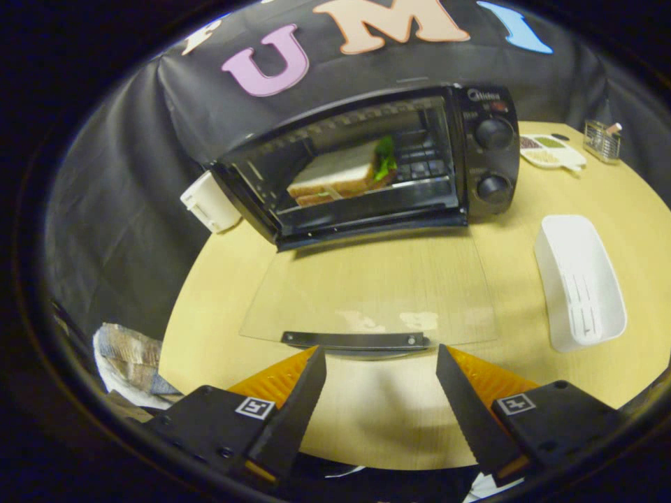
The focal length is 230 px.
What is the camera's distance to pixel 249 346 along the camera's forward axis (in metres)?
0.29

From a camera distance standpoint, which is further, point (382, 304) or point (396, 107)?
point (382, 304)

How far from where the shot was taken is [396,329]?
0.22 meters

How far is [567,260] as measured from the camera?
0.407 feet

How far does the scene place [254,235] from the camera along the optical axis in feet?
1.58

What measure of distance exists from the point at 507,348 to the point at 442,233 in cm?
18.5

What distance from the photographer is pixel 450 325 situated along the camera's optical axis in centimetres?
19.6

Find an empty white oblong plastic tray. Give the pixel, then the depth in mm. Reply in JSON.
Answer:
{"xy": [578, 279], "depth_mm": 107}

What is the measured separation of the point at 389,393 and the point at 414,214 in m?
0.24

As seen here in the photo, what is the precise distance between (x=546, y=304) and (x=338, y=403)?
0.24 m

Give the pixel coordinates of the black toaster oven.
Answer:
[380, 161]

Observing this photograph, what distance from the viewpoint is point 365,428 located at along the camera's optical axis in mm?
154

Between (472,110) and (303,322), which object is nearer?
(472,110)

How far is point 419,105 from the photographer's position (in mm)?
157

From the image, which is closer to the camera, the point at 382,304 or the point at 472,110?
the point at 472,110

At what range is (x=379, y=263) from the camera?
0.29 m

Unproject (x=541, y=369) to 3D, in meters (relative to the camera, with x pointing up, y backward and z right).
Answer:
(-0.126, -0.116, 0.179)

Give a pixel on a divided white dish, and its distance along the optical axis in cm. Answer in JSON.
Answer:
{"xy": [551, 149], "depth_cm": 26.8}

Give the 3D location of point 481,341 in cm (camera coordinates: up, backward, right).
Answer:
(-9.9, -16.8, 13.4)

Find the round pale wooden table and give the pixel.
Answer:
(632, 230)
